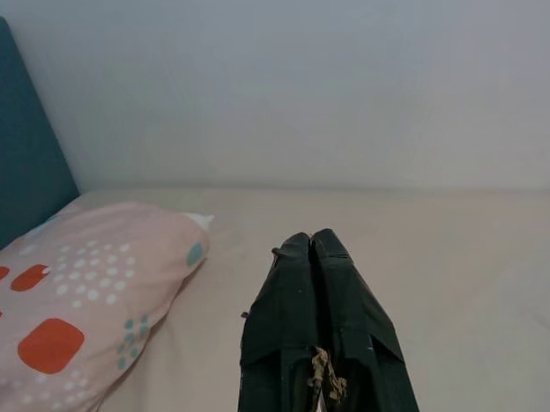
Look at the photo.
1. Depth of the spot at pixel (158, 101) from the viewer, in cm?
83.9 cm
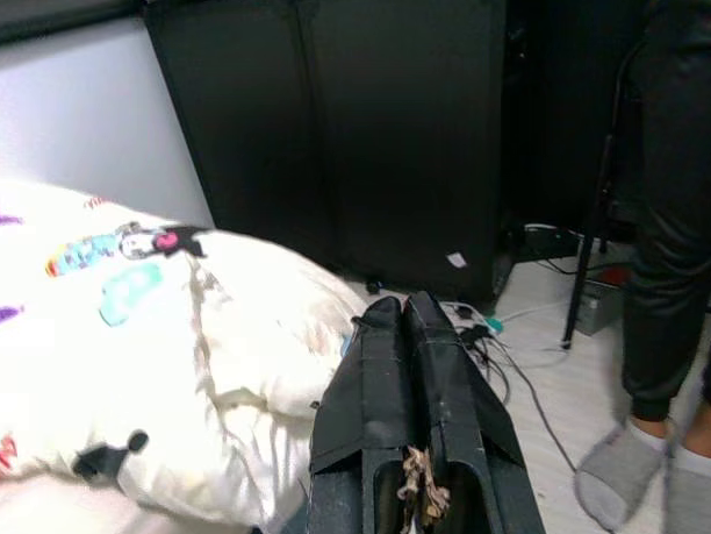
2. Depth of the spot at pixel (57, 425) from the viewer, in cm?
46.6 cm
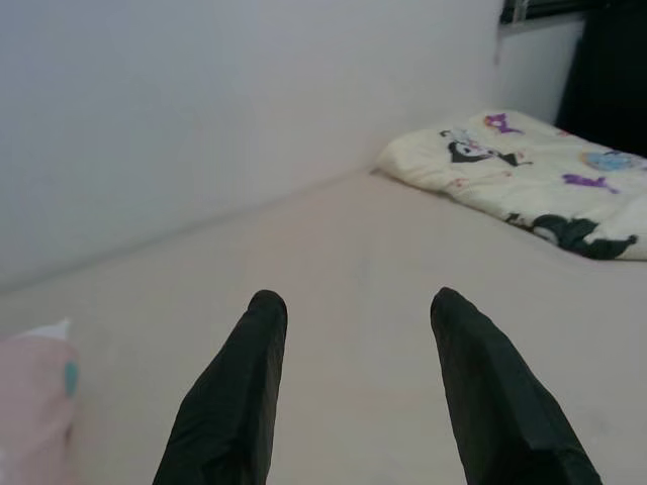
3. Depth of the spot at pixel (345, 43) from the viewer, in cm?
91.0 cm
